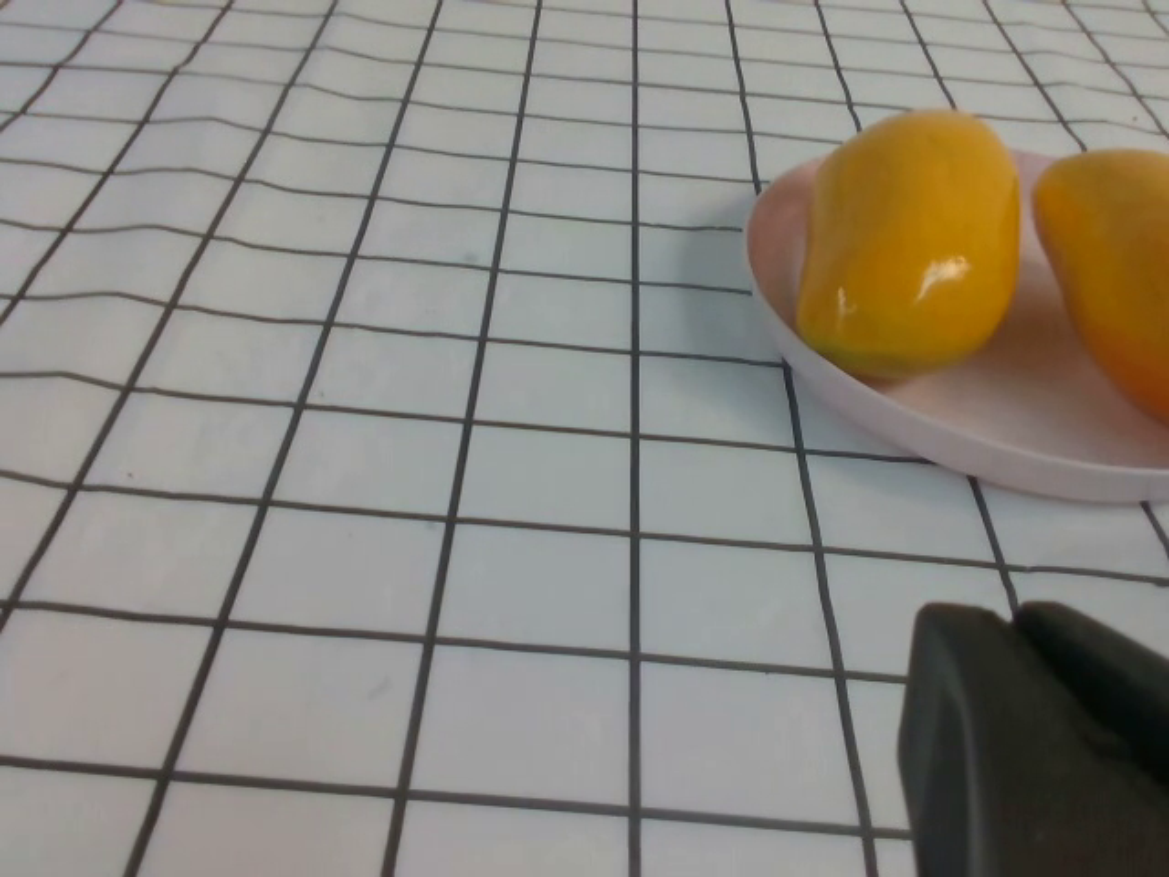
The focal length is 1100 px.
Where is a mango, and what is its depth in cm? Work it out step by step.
Pixel: (910, 251)
Opposite edges: (810, 231), (1019, 258)
Size in the image = sqrt((1019 - 810)**2 + (258 - 231)**2) = 211 px
Real size ~ 6.0 cm
Distance = focal length * real size / size in the image = 1100 * 6.0 / 211 = 31.3 cm
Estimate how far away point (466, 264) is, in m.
0.386
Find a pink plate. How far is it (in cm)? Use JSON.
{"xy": [1025, 415], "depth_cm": 33.8}
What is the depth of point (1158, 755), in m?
0.082
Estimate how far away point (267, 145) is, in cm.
43.6
